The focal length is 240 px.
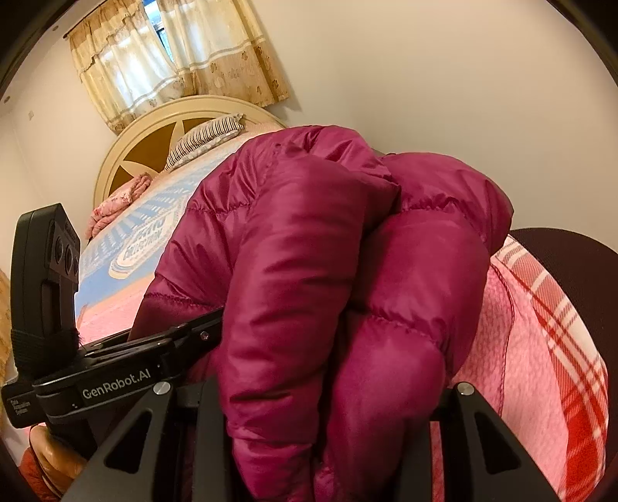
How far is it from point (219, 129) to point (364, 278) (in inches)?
63.02

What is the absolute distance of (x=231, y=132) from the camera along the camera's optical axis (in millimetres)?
1257

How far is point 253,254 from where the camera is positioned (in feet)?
0.211

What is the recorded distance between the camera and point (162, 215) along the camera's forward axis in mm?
634

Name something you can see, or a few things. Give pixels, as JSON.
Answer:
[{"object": "red plaid cloth", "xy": [560, 328]}]

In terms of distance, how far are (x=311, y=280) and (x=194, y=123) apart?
1881mm

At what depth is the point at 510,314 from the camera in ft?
0.522

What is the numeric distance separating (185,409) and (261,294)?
0.052m

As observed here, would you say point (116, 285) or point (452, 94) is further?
point (452, 94)

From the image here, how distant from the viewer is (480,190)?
83 millimetres

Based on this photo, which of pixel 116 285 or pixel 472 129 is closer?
pixel 116 285

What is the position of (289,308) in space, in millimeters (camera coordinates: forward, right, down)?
(61, -6, 11)

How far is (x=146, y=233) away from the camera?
0.584 meters

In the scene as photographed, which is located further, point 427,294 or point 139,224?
point 139,224

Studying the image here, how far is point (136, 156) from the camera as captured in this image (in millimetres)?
1339

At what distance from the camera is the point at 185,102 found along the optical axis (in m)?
1.239

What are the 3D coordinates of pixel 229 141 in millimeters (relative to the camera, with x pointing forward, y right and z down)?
(1214, -487, -739)

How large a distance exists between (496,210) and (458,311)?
2.36 inches
